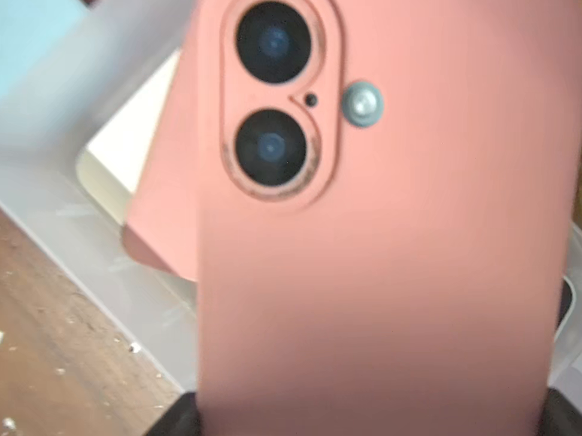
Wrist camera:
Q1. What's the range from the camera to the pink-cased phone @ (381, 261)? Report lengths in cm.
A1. 7.9 centimeters

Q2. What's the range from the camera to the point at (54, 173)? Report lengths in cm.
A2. 23.9 centimeters

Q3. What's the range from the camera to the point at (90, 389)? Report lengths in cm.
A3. 24.5 centimeters

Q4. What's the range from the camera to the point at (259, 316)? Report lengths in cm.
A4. 8.5 centimeters

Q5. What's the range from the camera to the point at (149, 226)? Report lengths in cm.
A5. 21.0 centimeters

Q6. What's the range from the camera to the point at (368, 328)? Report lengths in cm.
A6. 8.2 centimeters

